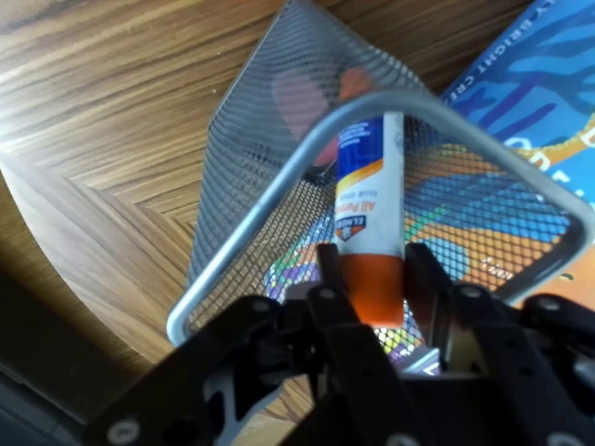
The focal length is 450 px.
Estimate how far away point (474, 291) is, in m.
0.126
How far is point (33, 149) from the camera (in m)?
0.222
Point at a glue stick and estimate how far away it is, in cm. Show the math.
Position in the image: (364, 204)
Edge pixels: (334, 220), (403, 220)
Size in the image = 403 - 334 = 69 px
True size ≈ 2.6 cm
Depth = focal length * true size / size in the image = 450 * 2.6 / 69 = 17.0 cm
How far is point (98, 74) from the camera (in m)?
0.200
